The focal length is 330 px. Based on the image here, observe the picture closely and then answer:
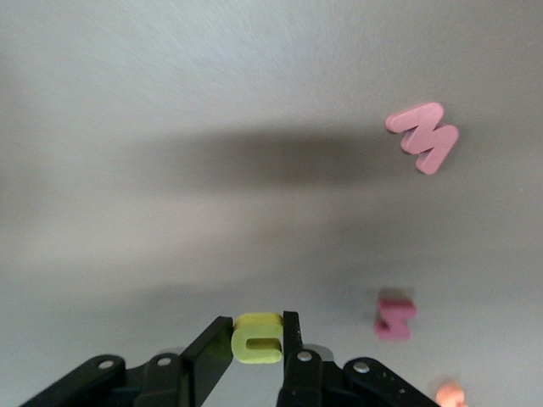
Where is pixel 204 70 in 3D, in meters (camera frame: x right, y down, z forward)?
(-0.032, -0.063, 0.151)

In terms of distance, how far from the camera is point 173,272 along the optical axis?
0.19 m

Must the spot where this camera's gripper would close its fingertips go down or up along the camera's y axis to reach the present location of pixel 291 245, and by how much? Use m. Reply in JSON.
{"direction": "up", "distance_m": 0.041}

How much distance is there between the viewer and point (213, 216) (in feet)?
0.57

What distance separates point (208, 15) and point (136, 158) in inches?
2.95

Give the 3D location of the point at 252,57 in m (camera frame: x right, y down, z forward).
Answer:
(-0.010, -0.069, 0.150)

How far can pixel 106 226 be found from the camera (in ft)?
0.57

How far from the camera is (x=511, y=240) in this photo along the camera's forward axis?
0.611 feet

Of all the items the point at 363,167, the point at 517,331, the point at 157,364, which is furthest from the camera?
the point at 517,331

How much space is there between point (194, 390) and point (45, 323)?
0.506 feet

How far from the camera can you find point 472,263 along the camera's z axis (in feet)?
0.63

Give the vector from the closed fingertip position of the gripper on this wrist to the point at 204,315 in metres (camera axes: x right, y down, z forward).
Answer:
(-0.032, 0.002, 0.032)

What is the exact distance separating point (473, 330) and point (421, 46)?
17.3 cm

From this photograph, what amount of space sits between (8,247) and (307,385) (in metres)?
0.18

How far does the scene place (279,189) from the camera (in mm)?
172

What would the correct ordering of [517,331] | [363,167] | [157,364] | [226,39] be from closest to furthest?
[157,364], [226,39], [363,167], [517,331]

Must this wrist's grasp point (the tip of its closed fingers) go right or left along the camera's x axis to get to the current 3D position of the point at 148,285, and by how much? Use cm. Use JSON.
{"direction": "left", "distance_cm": 6.2}

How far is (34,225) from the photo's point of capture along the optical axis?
173 mm

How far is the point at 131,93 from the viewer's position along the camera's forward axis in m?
0.15

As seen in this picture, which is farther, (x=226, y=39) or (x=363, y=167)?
(x=363, y=167)

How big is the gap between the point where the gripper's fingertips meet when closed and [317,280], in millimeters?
49

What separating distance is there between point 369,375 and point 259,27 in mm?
145

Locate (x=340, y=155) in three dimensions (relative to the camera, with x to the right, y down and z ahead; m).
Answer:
(0.034, -0.026, 0.167)

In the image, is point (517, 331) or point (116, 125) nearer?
point (116, 125)

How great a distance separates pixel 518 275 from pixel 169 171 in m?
0.21

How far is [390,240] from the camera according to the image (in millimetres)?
184
